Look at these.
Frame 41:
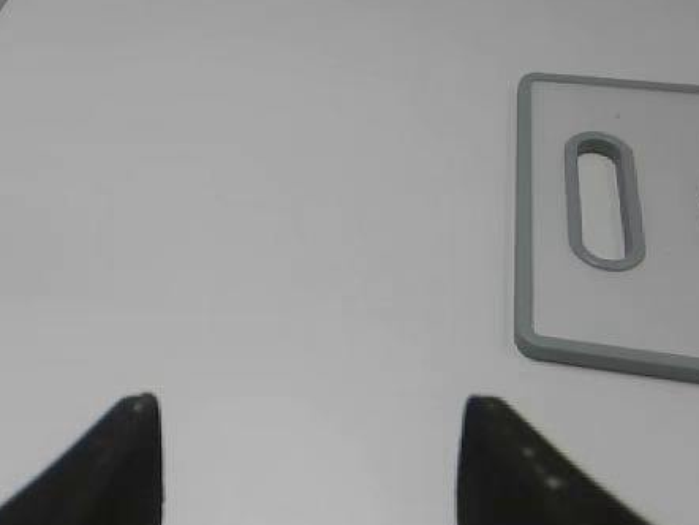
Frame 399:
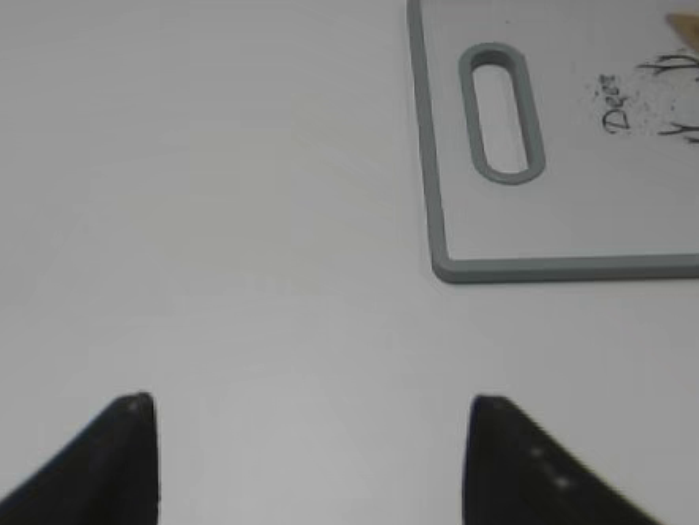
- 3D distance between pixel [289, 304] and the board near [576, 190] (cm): 16.6
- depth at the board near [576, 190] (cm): 42.7
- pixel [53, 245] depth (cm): 42.6
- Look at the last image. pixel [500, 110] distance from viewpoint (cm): 46.8
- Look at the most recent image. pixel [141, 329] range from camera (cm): 39.6
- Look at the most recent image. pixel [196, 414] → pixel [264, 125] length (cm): 18.7
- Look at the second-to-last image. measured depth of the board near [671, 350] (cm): 39.7
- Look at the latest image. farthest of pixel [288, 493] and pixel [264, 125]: pixel [264, 125]
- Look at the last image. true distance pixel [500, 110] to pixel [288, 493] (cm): 25.6
